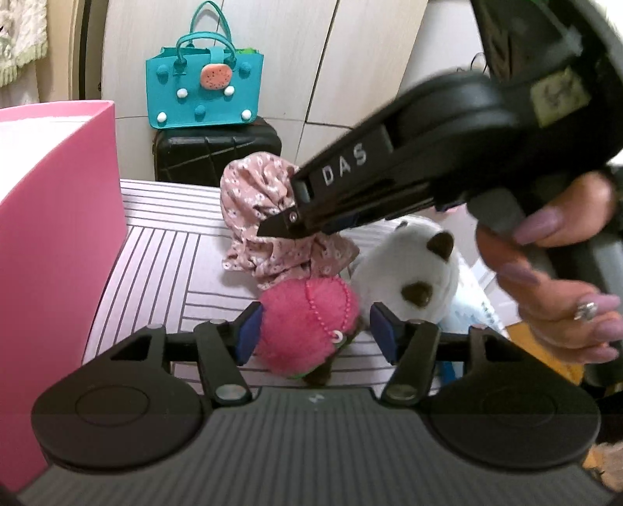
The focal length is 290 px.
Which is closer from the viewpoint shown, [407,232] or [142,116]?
[407,232]

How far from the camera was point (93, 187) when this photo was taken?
0.434 feet

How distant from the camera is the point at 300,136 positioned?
1.01 meters

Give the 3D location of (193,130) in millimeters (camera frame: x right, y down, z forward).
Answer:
(-313, -286, 670)

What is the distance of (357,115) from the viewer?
101.8cm

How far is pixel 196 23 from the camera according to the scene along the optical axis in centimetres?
60.2

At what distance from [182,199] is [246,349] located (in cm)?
19.9

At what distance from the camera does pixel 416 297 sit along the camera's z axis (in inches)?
6.38

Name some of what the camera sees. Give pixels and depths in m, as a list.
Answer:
- pink pompom (308, 317): 0.132 m

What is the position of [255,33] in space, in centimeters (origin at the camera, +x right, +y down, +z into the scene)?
(-17.4, -61.8, 69.2)

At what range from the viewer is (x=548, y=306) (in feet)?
0.25

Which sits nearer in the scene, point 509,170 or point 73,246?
point 509,170

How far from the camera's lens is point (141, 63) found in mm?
613

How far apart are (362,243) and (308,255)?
0.13m

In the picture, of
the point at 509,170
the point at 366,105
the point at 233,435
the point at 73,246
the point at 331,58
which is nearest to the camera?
the point at 233,435

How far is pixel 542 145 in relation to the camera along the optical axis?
6.5 cm

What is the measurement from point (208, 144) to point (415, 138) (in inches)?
27.74

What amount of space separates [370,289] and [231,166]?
0.371 feet
